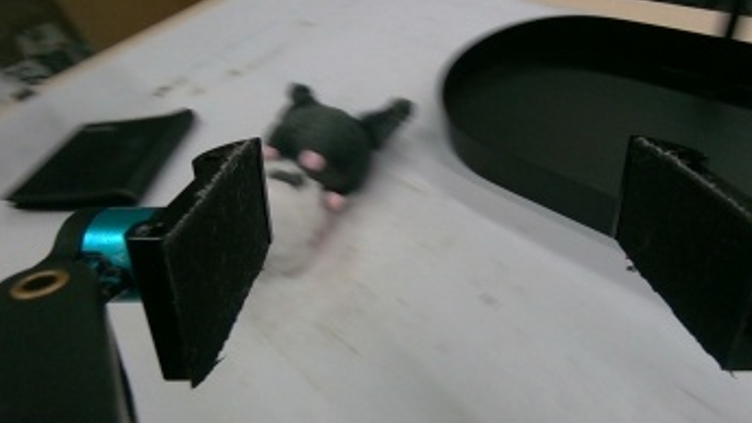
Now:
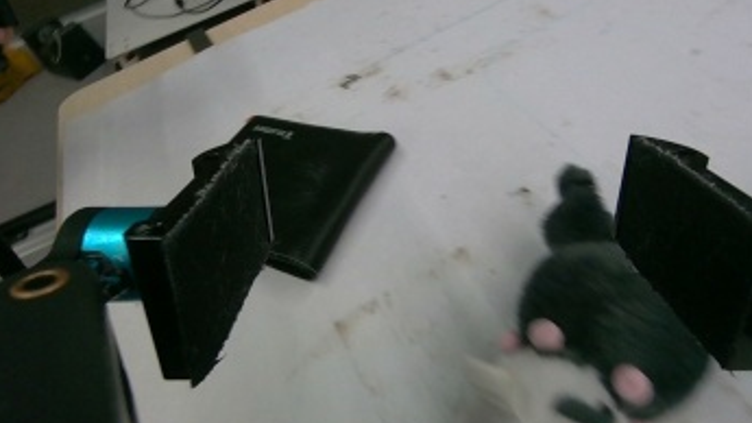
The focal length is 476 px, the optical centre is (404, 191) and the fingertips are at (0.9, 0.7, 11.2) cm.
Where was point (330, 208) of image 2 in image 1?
[147, 158]
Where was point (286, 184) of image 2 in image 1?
[115, 153]
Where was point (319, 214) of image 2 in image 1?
[138, 165]
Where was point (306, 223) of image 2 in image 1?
[128, 171]
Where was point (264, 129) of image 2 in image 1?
[94, 129]
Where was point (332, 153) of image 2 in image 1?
[146, 130]
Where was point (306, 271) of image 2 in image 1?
[128, 197]
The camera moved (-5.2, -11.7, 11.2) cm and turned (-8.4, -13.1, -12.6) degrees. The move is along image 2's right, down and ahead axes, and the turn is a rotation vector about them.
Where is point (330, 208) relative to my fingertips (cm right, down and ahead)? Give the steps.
Same point in image 1: (147, 158)
Lens distortion: small
Without the rotation = (147, 158) rotated by (8.4, 13.1, 12.6) degrees = (288, 52)
Disparity in y = 52 − 208 = -156 px
Pixels from centre = 52 − 191 = -139 px
Depth = (focal length × move down − pixels from centre × move ahead) / disparity = (476 × (-11.7) − (-139) × 11.2) / (-156) = (-5569.2 − (-1556.8)) / (-156) = -4012.4 / (-156) = 25.7 cm
Right of the camera = (x − centre x) × depth / focal length = (330 − 404) × 25.7 / 476 = -4.0 cm
Down from the camera = (y − centre y) × depth / focal length = (208 − 191) × 25.7 / 476 = 0.9 cm
Offset = (right, down, depth) − fingertips = (-4.0, 0.9, 25.7) − (0.9, 0.7, 11.2) = (-4.9, 0.2, 14.5) cm
Would closing now pinch that exact spot? no
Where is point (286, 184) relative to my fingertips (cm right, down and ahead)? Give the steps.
Same point in image 1: (115, 153)
Lens distortion: small
Without the rotation = (115, 153) rotated by (8.4, 13.1, 12.6) degrees = (262, 42)
Disparity in y = 42 − 184 = -142 px
Pixels from centre = 42 − 191 = -149 px
Depth = (focal length × move down − pixels from centre × move ahead) / disparity = (476 × (-11.7) − (-149) × 11.2) / (-142) = (-5569.2 − (-1668.8)) / (-142) = -3900.4 / (-142) = 27.5 cm
Right of the camera = (x − centre x) × depth / focal length = (286 − 404) × 27.5 / 476 = -6.8 cm
Down from the camera = (y − centre y) × depth / focal length = (184 − 191) × 27.5 / 476 = -0.4 cm
Offset = (right, down, depth) − fingertips = (-6.8, -0.4, 27.5) − (0.9, 0.7, 11.2) = (-7.7, -1.1, 16.3) cm
Would closing now pinch that exact spot? no
